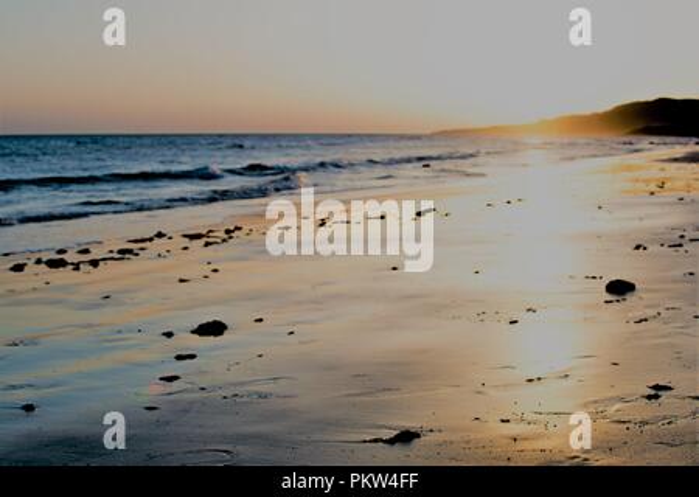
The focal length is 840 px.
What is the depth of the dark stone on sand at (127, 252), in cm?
1491.4
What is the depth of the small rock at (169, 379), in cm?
707.4
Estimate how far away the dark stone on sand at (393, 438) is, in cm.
554.1
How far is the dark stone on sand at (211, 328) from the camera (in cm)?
877.0
